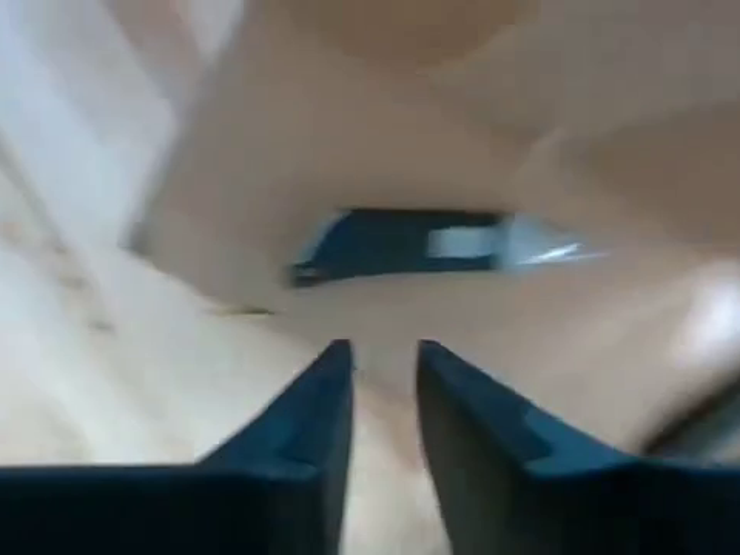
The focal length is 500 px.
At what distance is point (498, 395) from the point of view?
0.079 m

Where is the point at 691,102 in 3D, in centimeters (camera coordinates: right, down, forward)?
(18.5, -10.1, 29.4)

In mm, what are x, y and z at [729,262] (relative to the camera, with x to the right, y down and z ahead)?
(216, -9, 307)

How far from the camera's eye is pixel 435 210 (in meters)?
0.273

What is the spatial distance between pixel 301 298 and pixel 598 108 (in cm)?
19.7

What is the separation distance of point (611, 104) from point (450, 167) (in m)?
0.101

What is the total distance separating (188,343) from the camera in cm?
25.8

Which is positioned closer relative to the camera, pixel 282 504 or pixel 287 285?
pixel 282 504

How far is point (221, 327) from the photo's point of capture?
0.261m

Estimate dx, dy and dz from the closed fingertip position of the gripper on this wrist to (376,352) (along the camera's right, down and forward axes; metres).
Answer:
(-0.002, 0.023, 0.164)

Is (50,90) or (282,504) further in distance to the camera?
(50,90)

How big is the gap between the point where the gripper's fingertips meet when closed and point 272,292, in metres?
0.165

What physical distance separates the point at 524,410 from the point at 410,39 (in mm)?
242

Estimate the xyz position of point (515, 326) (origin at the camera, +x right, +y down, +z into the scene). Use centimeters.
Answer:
(8.2, 2.7, 28.5)

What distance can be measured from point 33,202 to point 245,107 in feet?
0.386

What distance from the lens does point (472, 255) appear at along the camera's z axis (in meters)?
0.277

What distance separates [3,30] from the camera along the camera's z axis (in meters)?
0.234

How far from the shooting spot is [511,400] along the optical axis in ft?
0.250

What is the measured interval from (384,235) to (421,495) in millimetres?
150

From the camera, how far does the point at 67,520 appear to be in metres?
0.034

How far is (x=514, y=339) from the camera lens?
28.5cm

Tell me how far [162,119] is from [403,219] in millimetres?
135

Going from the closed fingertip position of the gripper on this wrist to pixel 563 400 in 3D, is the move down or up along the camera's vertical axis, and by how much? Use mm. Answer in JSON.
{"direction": "down", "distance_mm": 53}

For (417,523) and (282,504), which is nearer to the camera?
(282,504)

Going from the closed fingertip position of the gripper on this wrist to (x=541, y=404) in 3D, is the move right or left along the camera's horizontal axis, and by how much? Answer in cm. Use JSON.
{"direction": "right", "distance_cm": 9.3}
